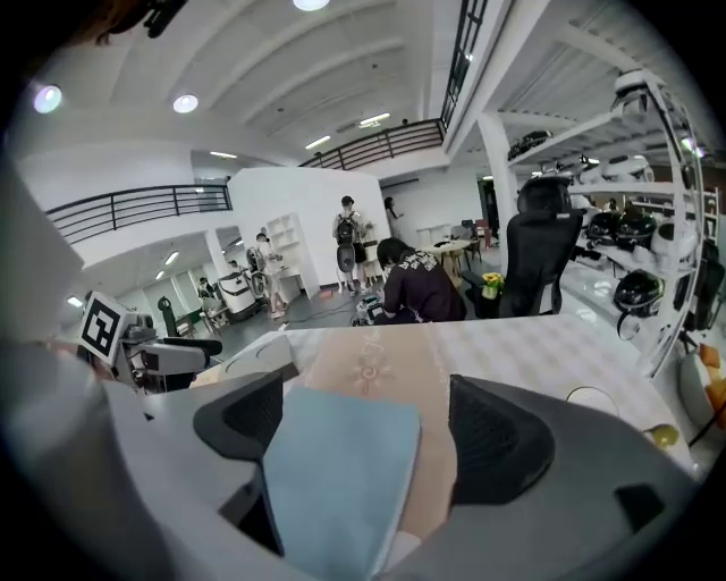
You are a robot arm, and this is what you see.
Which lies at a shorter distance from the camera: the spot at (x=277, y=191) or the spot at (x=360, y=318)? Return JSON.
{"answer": "spot at (x=360, y=318)"}
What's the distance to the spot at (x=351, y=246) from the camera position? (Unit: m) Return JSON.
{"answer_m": 2.90}
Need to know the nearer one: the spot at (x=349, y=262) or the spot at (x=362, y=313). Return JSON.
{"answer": "spot at (x=362, y=313)"}
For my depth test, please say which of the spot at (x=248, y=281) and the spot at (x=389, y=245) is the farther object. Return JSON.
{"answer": "spot at (x=248, y=281)"}
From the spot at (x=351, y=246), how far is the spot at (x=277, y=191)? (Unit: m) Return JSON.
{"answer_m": 2.22}
